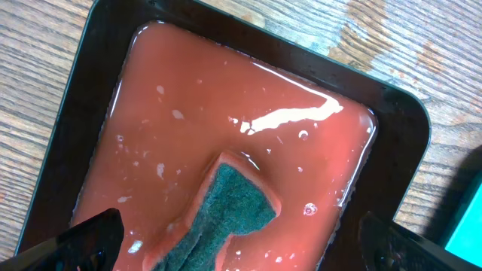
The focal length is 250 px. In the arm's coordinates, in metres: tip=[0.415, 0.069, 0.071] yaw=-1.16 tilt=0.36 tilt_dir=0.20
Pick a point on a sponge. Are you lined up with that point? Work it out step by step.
Sponge: at (235, 207)
Where the gripper would land: (234, 187)
Gap right in the picture ~ 0.001 m
Gap up in the picture ~ -0.011 m
Picture right, in the arm's axes = (cos(yaw), sin(yaw)) = (cos(-1.16), sin(-1.16)) = (0.399, -0.917)
Picture up, in the arm's axes = (-sin(yaw), cos(yaw)) = (0.917, 0.399)
Move = gap right * picture right + gap up * picture up = 0.001 * (0.399, -0.917) + (-0.011) * (0.917, 0.399) = (-0.010, -0.005) m
New position = tip + move = (0.415, 0.069) + (-0.010, -0.005) = (0.405, 0.064) m
Distance to move = sqrt((-0.010)**2 + (-0.005)**2) = 0.011 m
Lined up (within 0.02 m)? 0.011 < 0.02, so yes
